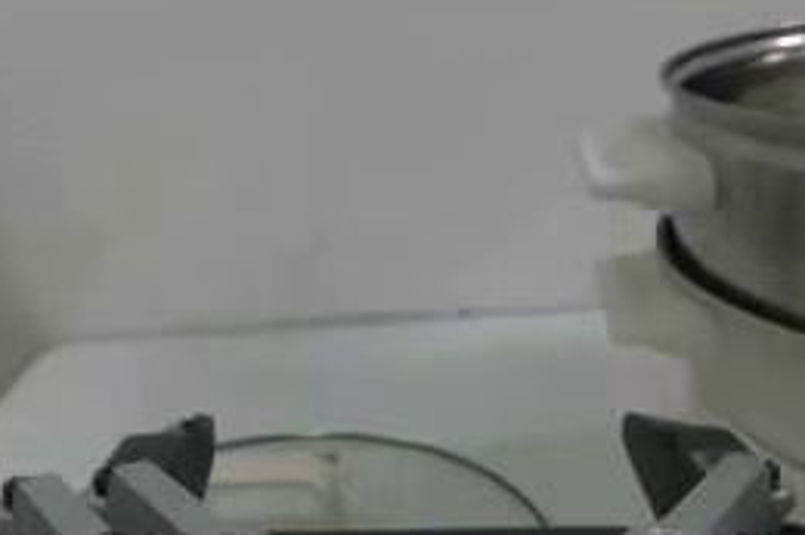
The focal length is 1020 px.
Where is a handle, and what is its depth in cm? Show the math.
Position in the image: (645, 168)
Endpoints: (583, 166), (710, 166)
Size in pixels = 710 − 583 = 127 px
Real size ≈ 4.8 cm
Depth = focal length × real size / size in pixels = 1020 × 4.8 / 127 = 38.6 cm
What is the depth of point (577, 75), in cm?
70.2
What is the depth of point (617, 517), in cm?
49.7
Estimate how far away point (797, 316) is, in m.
0.34
